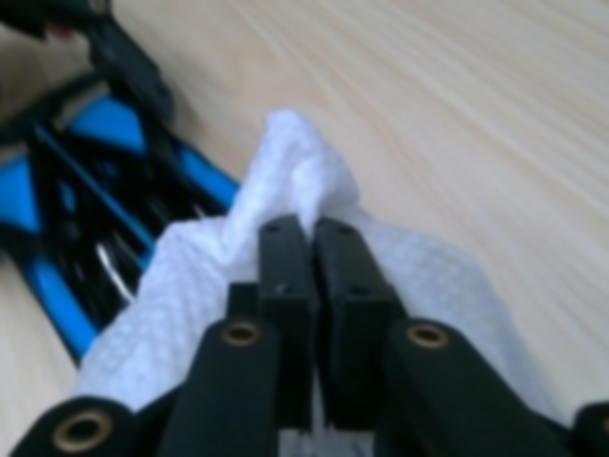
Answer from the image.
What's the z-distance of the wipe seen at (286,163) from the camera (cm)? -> about 9.5 cm
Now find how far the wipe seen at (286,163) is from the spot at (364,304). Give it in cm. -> about 3.8 cm
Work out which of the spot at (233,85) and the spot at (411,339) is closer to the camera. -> the spot at (411,339)
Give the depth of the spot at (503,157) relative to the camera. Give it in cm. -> about 15.9 cm
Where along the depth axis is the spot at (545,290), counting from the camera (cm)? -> about 13.4 cm
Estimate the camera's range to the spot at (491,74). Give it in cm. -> about 17.9 cm
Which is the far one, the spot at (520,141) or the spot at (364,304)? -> the spot at (520,141)
